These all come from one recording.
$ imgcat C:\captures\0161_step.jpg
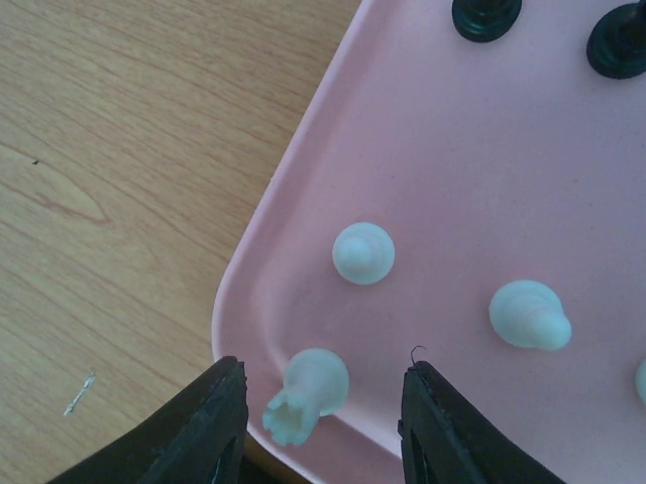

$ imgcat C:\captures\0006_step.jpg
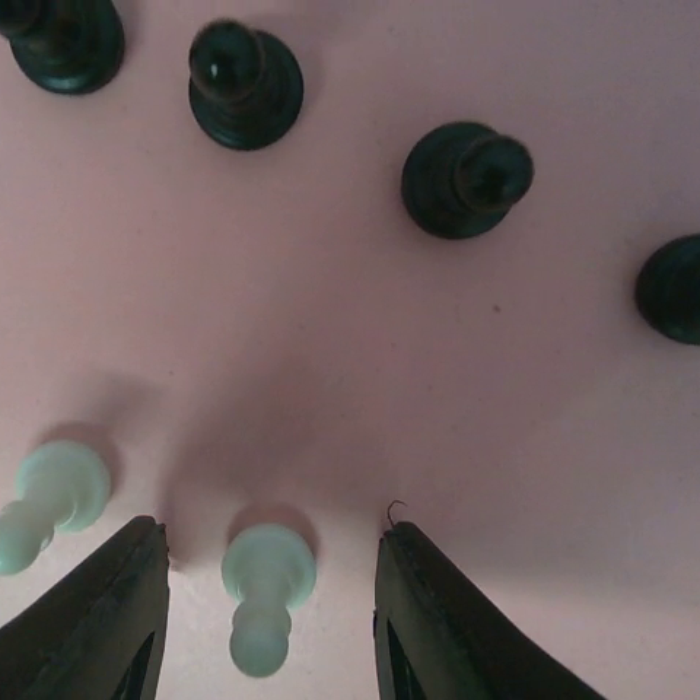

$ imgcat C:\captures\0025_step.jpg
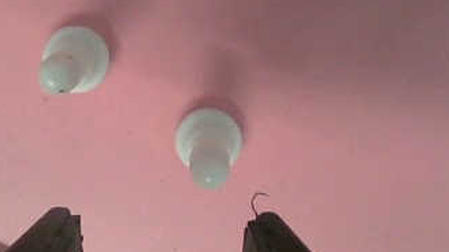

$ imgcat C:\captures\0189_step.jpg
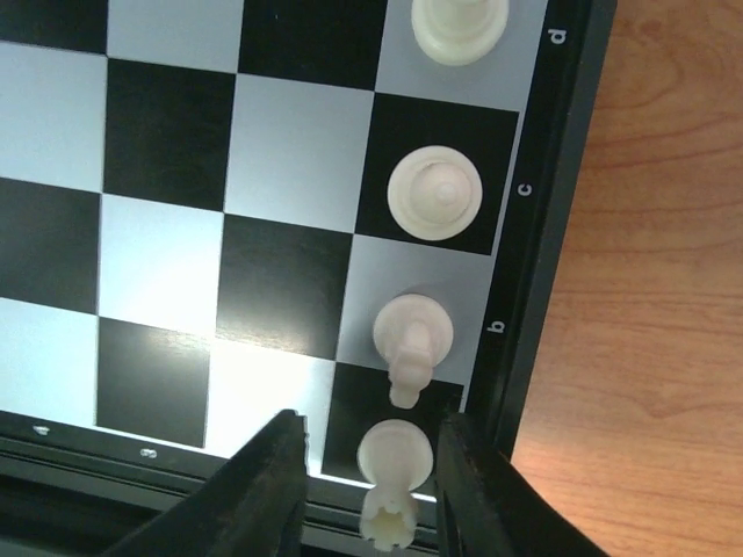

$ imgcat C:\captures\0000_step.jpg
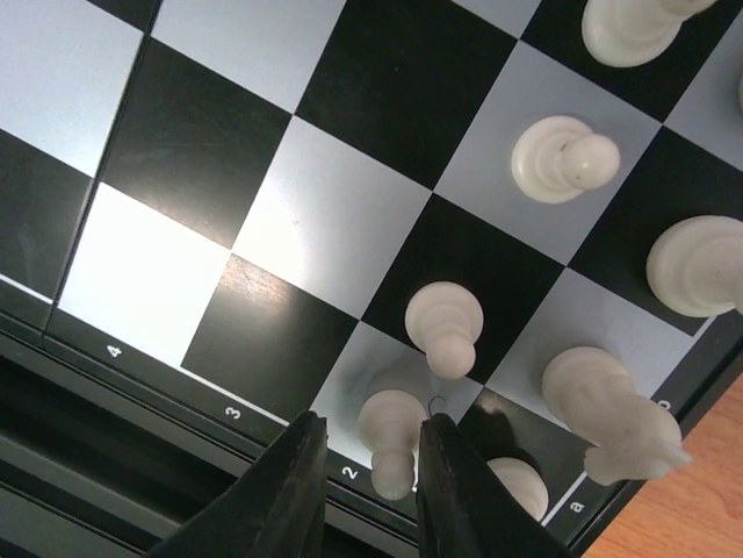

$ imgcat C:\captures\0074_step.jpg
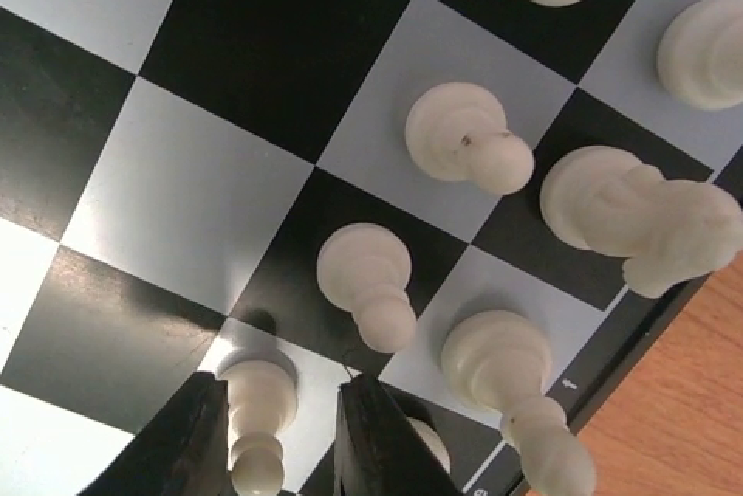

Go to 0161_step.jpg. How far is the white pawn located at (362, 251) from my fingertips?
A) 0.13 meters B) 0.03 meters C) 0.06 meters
B)
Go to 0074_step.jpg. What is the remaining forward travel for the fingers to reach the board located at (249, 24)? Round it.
0.02 meters
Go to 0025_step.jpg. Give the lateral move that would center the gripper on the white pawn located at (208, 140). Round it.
0.01 meters to the right
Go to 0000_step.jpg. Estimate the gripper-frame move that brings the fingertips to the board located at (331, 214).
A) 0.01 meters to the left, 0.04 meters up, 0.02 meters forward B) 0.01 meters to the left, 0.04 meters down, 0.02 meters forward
A)
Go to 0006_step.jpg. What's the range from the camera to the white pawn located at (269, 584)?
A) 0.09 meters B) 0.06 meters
A)
